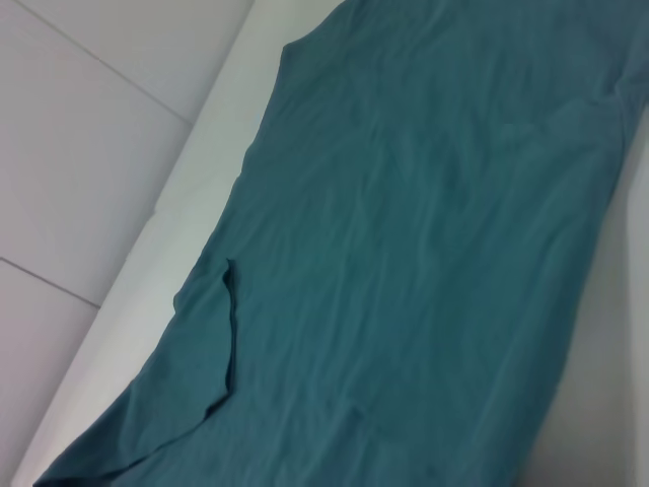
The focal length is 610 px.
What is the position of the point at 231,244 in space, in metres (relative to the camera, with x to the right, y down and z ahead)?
(-0.102, -0.002, 0.637)

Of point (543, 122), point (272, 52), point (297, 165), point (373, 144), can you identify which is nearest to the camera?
point (543, 122)

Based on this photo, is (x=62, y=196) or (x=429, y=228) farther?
(x=62, y=196)

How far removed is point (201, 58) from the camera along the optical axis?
1212mm

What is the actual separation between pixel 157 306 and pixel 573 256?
0.56 meters

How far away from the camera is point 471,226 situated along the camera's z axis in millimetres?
356

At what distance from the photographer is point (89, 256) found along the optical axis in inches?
40.42

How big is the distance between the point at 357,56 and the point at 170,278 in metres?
0.35

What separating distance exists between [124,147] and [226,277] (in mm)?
595

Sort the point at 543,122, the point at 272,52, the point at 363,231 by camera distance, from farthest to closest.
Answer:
the point at 272,52, the point at 363,231, the point at 543,122

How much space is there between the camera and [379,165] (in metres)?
0.47

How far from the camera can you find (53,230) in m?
1.00

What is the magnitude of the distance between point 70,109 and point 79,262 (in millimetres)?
261

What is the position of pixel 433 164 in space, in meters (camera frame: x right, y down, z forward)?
(0.069, -0.054, 0.411)

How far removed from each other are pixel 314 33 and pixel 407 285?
539 mm

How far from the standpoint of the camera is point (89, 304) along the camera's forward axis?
1.01 metres

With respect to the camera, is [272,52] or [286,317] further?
[272,52]

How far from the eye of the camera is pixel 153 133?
1.13m

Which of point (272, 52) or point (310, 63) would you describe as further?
point (272, 52)

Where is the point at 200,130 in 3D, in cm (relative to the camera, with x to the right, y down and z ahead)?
(-22.8, -20.2, 107.9)

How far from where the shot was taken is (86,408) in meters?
0.77

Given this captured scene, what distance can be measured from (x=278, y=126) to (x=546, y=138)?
16.94 inches

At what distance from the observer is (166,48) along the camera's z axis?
1.17 metres
